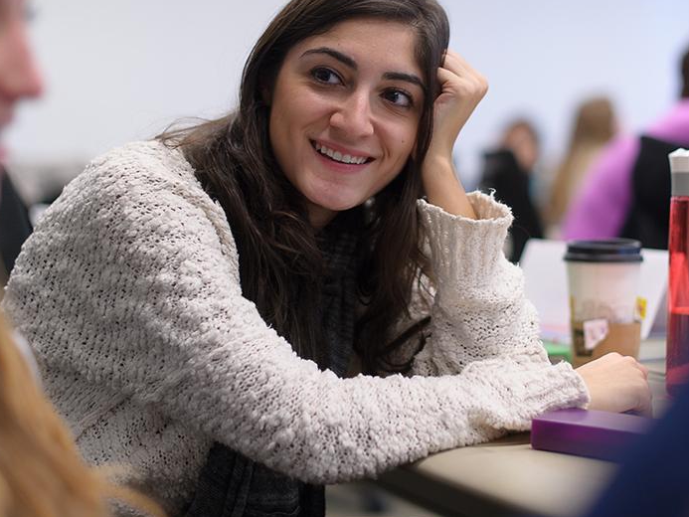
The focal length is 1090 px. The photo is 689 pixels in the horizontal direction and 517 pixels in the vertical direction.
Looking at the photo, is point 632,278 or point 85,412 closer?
point 85,412

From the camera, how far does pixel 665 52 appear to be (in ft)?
25.0

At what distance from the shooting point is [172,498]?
4.46 ft

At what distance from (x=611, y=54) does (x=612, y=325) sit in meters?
6.13

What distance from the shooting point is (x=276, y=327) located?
1.42 meters

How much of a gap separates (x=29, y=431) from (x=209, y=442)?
0.61 metres

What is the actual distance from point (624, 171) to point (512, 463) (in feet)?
8.19

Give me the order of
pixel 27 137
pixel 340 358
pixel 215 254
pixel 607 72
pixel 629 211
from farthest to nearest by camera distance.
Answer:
1. pixel 607 72
2. pixel 27 137
3. pixel 629 211
4. pixel 340 358
5. pixel 215 254

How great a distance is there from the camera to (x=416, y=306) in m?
1.60

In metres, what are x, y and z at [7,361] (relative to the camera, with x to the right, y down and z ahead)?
(-0.22, 0.07, 0.74)

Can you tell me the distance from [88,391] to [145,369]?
0.13m

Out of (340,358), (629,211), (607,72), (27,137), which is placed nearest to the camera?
(340,358)

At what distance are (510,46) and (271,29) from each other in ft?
19.3

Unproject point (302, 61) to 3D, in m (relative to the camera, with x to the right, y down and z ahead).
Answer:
(-0.06, -0.27, 1.50)

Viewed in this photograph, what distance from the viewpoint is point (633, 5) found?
7444 mm

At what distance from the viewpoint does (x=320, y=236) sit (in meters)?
1.59

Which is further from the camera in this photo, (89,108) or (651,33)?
(651,33)

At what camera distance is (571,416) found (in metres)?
1.24

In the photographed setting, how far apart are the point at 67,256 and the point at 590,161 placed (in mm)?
4209

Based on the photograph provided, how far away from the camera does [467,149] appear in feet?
22.9

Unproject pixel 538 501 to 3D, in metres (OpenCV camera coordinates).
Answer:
(0.18, 0.23, 1.03)

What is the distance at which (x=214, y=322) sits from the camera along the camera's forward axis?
1.20m

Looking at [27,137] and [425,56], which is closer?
[425,56]
